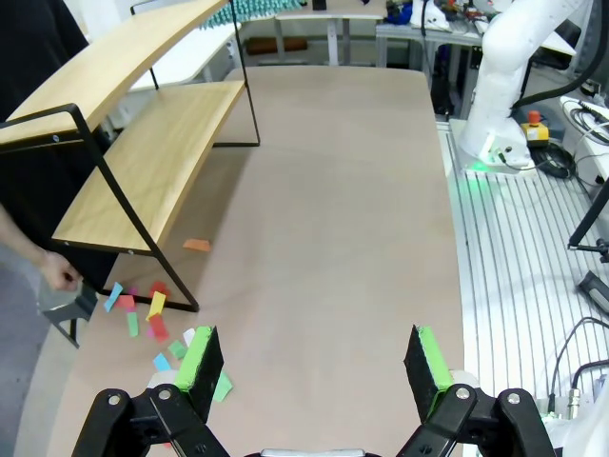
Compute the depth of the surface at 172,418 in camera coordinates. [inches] 3.3 inches
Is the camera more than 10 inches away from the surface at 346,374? yes
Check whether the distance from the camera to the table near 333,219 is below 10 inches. no
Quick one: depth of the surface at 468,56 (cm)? 169.2 centimetres
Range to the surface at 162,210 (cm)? 41.6 centimetres
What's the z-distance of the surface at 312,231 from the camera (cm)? 58.1 centimetres
